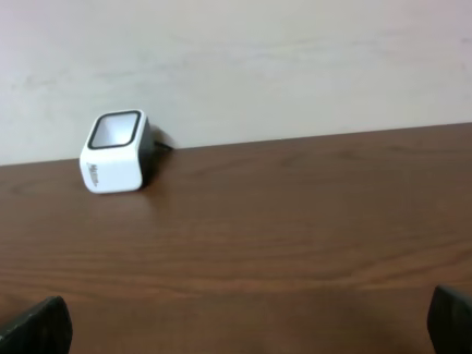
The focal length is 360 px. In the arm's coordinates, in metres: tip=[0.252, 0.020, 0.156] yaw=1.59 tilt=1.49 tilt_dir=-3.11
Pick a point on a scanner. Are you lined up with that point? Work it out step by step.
Scanner: at (117, 150)
Spot straight below the gripper: below the image
Error right in the image ≈ -0.186 m
Error up in the image ≈ 0.379 m
Image right, in the arm's axes = (cos(yaw), sin(yaw)) = (cos(1.59), sin(1.59)) = (-0.019, 1.000)
Image up, in the arm's axes = (-sin(yaw), cos(yaw)) = (-1.000, -0.019)
Move = error right * image right + error up * image up = -0.186 * (-0.019, 1.000) + 0.379 * (-1.000, -0.019) = (-0.375, -0.193) m
Target = tip + move = (0.252, 0.020) + (-0.375, -0.193) = (-0.123, -0.173) m
Length of the move = sqrt((-0.375)^2 + (-0.193)^2) = 0.422 m
Lined up (within 0.02 m)? 0.422 >= 0.02, so no
